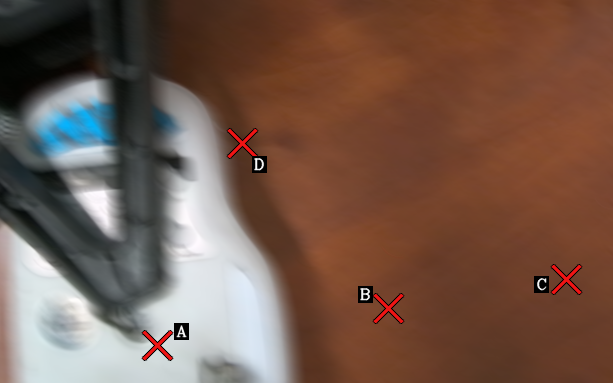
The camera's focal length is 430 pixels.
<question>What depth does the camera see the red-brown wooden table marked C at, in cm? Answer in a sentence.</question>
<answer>As far as I can tell, the red-brown wooden table marked C is 16.0 cm from the camera.</answer>
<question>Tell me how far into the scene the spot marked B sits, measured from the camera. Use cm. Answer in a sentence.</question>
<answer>The spot marked B is at a depth of 14.4 cm.</answer>
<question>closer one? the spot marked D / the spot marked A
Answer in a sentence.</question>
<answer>Depth-wise, of the spot marked D and the spot marked A, the nearer is the spot marked A.</answer>
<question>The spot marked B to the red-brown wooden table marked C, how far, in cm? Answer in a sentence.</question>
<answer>The distance separating the spot marked B and the red-brown wooden table marked C is roughly 6.2 cm.</answer>
